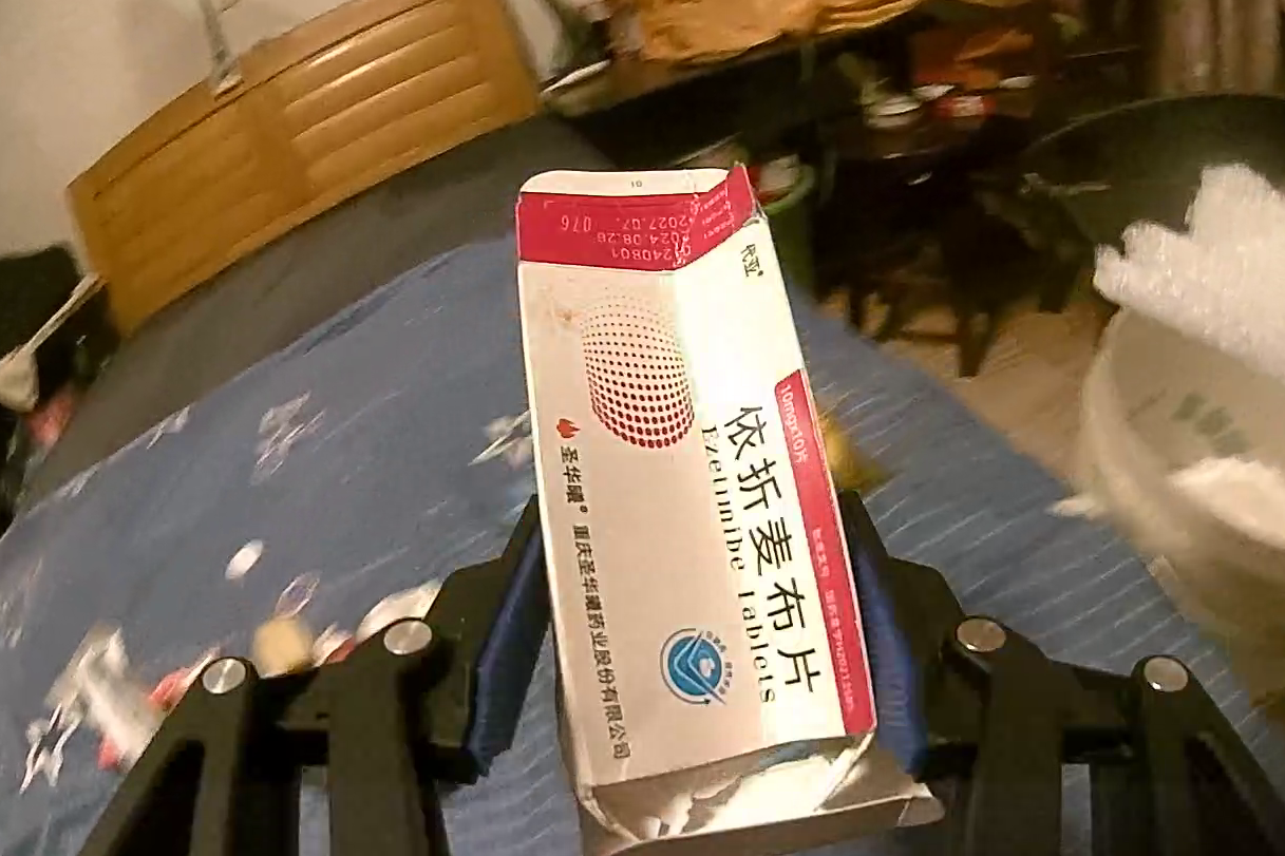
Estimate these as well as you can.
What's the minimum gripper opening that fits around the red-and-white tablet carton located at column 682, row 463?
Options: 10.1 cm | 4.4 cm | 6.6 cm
4.4 cm
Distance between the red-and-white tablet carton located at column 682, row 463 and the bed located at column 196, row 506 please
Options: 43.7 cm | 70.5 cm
70.5 cm
